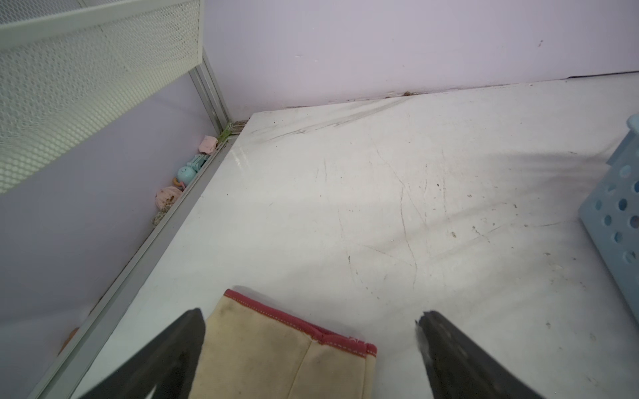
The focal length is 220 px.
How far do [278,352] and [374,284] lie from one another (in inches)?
3.43

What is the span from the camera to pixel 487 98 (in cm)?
34.6

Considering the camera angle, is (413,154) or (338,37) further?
(338,37)

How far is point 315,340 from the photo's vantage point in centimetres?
15.2

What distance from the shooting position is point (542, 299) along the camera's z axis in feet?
0.51

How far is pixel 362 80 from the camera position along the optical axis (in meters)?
0.40

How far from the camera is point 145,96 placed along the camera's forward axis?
191mm

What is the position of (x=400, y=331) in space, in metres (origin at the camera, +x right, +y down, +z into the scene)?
(0.061, 0.089, 0.159)

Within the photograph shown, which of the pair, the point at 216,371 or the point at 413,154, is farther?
the point at 413,154

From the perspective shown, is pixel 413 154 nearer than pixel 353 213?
No

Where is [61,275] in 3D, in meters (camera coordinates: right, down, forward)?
(-0.270, 0.080, 0.239)

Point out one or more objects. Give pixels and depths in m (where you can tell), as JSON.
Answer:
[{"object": "basket", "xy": [619, 214]}, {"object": "table", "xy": [379, 206], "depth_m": 0.239}]

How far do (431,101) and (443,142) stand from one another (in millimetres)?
114

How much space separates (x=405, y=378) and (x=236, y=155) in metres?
0.33

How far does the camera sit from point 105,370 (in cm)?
17.6

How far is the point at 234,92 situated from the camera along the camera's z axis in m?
0.45

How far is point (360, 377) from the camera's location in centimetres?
13.4

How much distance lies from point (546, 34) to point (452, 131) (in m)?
0.19
